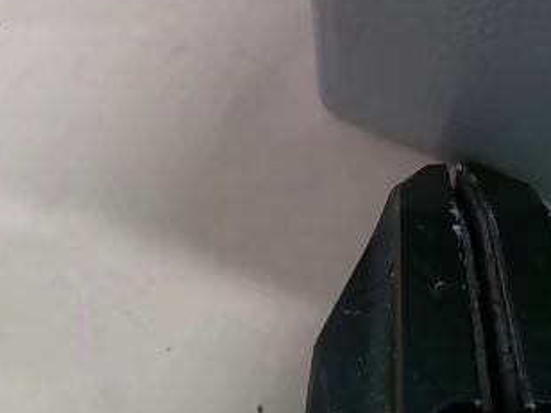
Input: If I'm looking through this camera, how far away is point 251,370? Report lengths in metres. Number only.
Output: 0.090
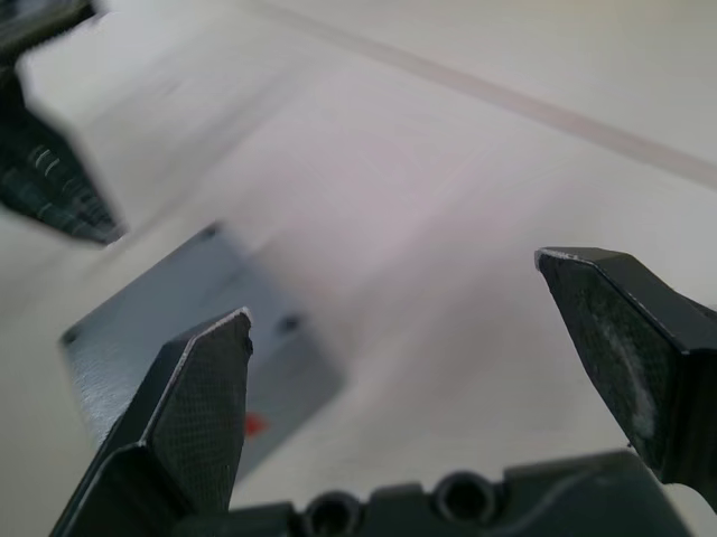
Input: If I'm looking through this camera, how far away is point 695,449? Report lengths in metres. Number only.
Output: 0.063
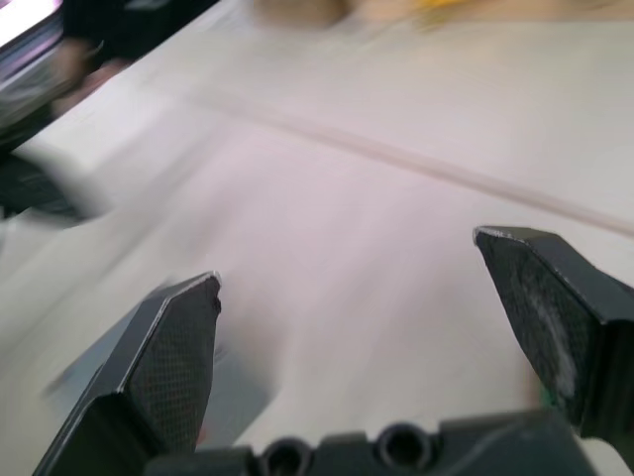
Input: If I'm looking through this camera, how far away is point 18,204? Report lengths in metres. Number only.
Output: 0.206
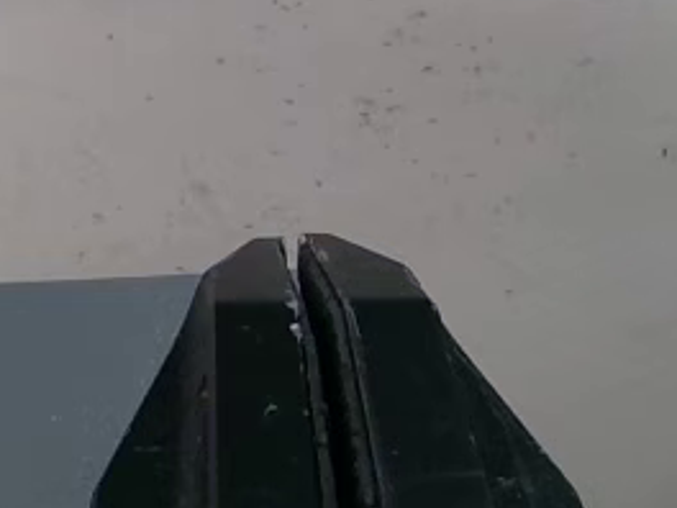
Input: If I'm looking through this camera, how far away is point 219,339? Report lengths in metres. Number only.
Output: 0.073
